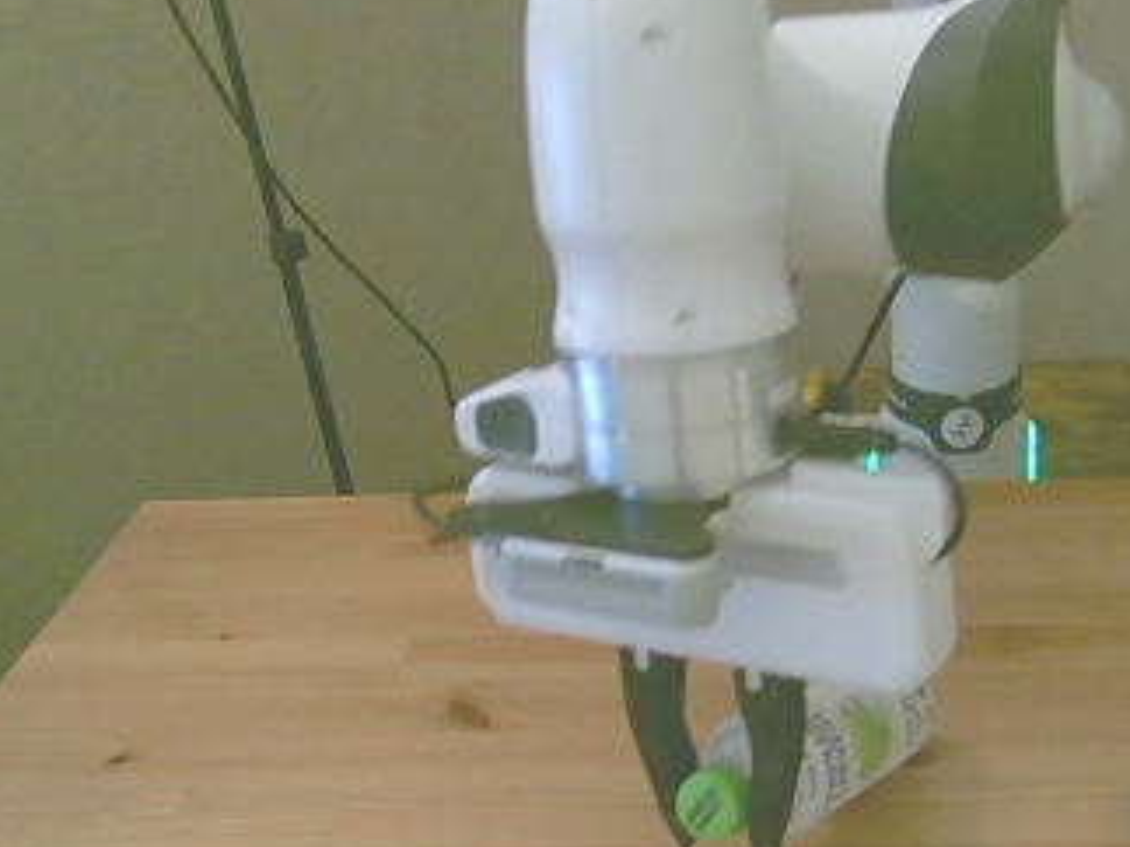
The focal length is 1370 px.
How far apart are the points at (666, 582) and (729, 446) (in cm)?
7.1
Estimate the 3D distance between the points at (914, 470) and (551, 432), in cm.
13.0
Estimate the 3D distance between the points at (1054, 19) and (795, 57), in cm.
9.0
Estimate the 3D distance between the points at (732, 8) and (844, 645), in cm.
20.9
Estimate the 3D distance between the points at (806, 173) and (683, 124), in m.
0.081
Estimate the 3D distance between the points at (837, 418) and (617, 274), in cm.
8.7
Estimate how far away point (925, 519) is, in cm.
45.9
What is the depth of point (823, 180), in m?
0.486
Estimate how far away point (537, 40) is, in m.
0.428
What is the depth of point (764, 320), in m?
0.452
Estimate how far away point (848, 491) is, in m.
0.454
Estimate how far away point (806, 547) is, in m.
0.473
